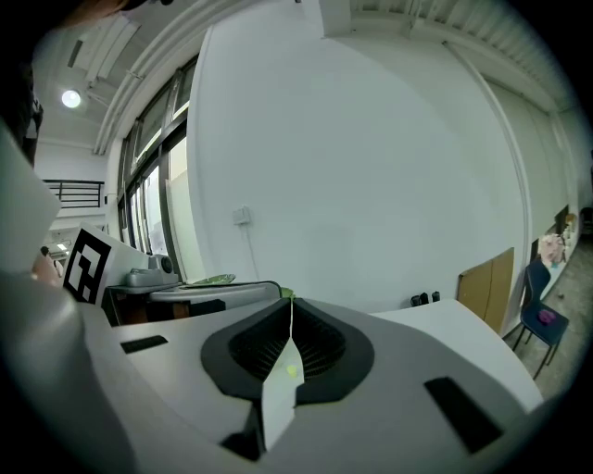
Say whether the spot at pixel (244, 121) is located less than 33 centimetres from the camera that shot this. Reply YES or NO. NO
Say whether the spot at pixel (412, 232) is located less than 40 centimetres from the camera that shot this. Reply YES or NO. NO
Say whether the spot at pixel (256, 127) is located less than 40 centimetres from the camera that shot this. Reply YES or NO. NO
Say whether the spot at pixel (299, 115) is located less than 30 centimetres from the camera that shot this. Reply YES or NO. NO
